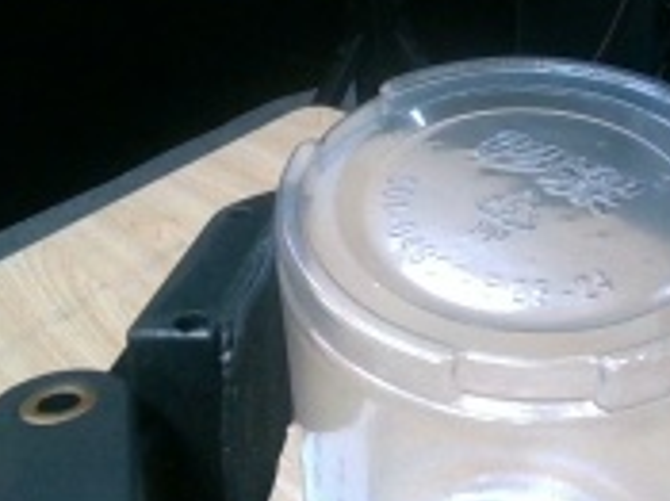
The depth at the spot at pixel (x=112, y=403) is 7.2 centimetres.
The picture puts the spot at pixel (x=208, y=395) at a depth of 7.7 centimetres.
In this image, the depth of the spot at pixel (x=610, y=120) is roughly 9.1 centimetres.
